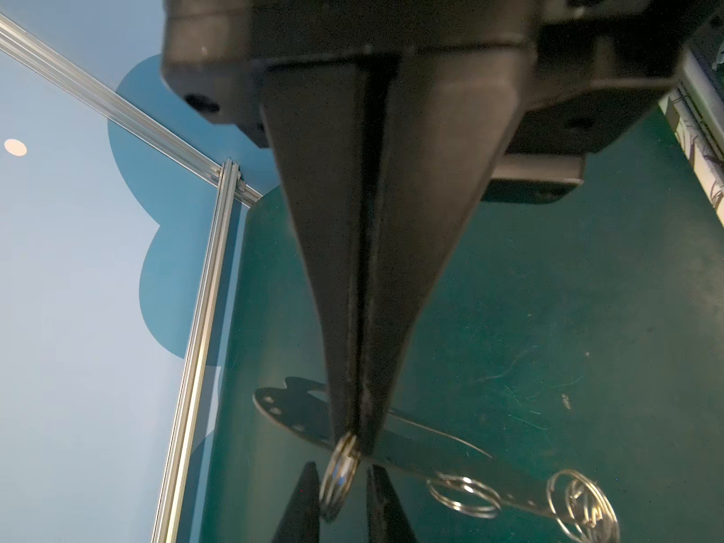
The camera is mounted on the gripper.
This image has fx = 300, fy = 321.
What's the camera's distance to the spot at pixel (597, 498), in m?
Answer:
The z-distance from the camera to the spot at pixel (597, 498) is 0.230 m.
Calculate the distance from the spot at pixel (542, 424) to the spot at pixel (31, 358). [m]
Answer:
From the spot at pixel (542, 424) to the spot at pixel (31, 358) it is 0.640 m.
Less than 0.21 m from the camera: is that where the spot at pixel (78, 311) is?
Answer:
No
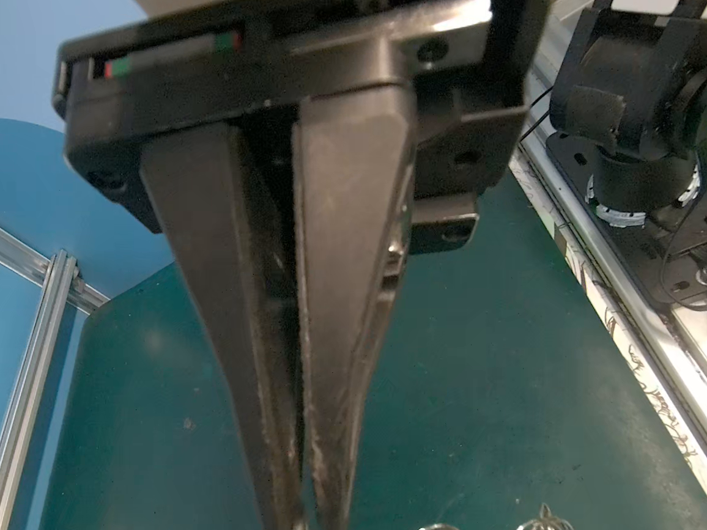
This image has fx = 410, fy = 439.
What's the camera's distance to the spot at pixel (624, 54), in m?
Answer:
The z-distance from the camera to the spot at pixel (624, 54) is 0.294 m.
Calculate the distance from the spot at pixel (98, 54) to the spot at pixel (385, 8). [m]
Answer:
From the spot at pixel (98, 54) to the spot at pixel (385, 8) it is 0.065 m.
Less than 0.3 m from the camera: is that where the spot at pixel (143, 307) is?
Answer:
No
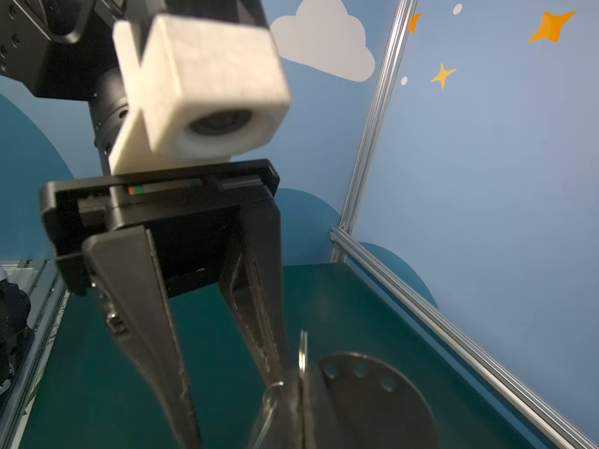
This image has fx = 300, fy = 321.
What's the camera's distance to the spot at pixel (577, 318), in m?
Answer:
The z-distance from the camera to the spot at pixel (577, 318) is 0.485 m.
Calculate the distance from the spot at pixel (239, 65) to the spot at pixel (577, 318). [m]
Answer:
From the spot at pixel (239, 65) to the spot at pixel (577, 318) it is 0.644 m.
Less than 0.5 m from the camera: is that where the spot at pixel (464, 241) is?
Answer:
No
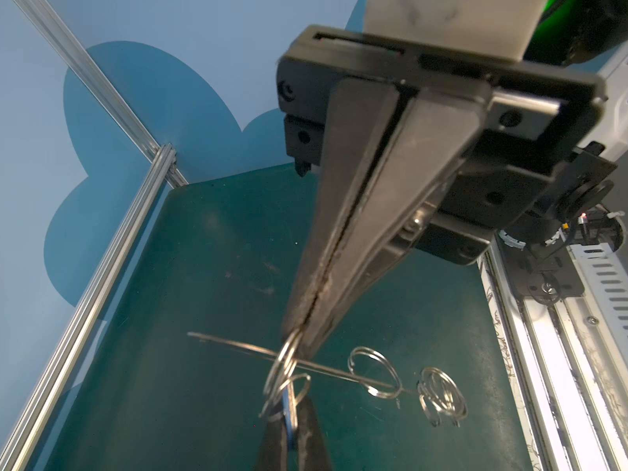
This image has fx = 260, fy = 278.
What's the camera's distance to the spot at pixel (74, 384), in m?
Answer:
The z-distance from the camera to the spot at pixel (74, 384) is 0.430 m.
Calculate the distance from the spot at pixel (129, 422) to the spot at pixel (315, 268). [m]
Answer:
From the spot at pixel (129, 422) to the spot at pixel (315, 268) it is 0.521 m.
Less than 0.7 m from the camera: is that where the spot at pixel (129, 422) is?
Answer:
Yes
